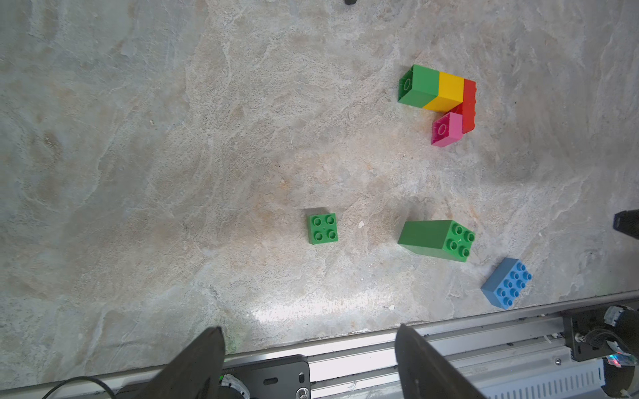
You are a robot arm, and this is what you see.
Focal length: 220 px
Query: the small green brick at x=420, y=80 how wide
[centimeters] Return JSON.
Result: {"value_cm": 5.1}
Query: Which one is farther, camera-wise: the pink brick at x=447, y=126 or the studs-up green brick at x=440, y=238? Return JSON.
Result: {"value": "pink brick"}
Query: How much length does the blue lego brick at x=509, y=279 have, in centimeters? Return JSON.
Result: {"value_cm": 6.8}
